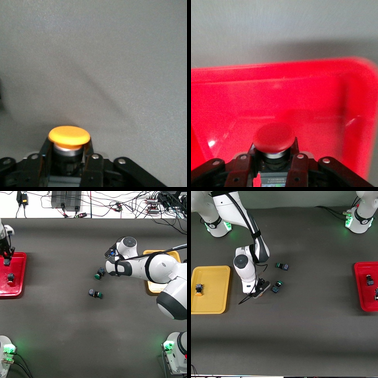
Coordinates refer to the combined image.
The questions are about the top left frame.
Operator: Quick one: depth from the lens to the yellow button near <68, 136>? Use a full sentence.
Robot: The yellow button near <68, 136> appears at a camera distance of 136 millimetres.
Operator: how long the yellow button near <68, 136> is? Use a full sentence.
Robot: The longest side of the yellow button near <68, 136> is approximately 38 millimetres.
